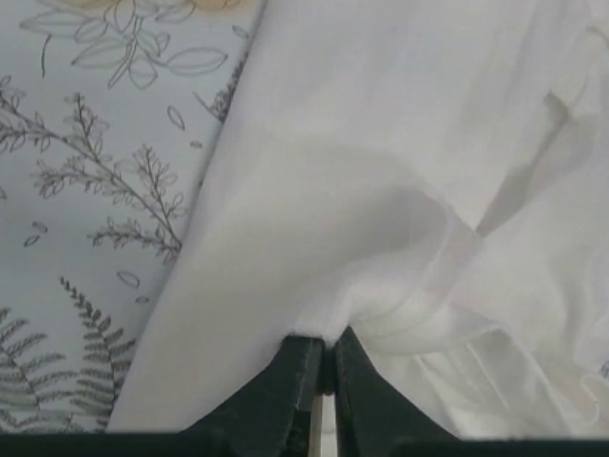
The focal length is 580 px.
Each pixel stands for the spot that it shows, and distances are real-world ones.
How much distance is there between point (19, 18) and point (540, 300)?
0.234 m

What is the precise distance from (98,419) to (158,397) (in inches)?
0.96

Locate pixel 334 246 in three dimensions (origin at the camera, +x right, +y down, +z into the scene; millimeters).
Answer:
(12, 7, 223)

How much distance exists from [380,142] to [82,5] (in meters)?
0.112

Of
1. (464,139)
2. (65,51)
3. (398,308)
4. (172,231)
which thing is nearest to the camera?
(398,308)

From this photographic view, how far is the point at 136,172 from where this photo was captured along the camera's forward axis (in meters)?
0.203

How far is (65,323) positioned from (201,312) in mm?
47

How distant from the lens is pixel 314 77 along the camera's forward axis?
21.3cm

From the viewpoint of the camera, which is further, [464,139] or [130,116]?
[464,139]

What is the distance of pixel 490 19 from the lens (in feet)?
0.758

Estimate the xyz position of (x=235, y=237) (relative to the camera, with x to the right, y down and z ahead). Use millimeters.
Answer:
(-25, 3, 213)

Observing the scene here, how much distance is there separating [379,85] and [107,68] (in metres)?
0.096

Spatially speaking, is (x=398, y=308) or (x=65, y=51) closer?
(x=398, y=308)

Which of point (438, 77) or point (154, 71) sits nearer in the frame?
point (154, 71)

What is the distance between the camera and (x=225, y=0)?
203 mm

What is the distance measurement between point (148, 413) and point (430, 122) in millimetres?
156

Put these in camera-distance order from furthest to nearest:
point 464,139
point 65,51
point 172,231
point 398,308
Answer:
point 464,139
point 172,231
point 65,51
point 398,308

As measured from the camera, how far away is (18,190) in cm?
19.2

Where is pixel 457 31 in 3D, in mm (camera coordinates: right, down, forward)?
(60, -76, 228)

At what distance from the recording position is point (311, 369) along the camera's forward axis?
10.8cm

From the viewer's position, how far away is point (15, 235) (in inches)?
7.66

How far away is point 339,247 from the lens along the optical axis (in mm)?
224

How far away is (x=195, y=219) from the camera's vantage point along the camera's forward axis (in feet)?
0.689
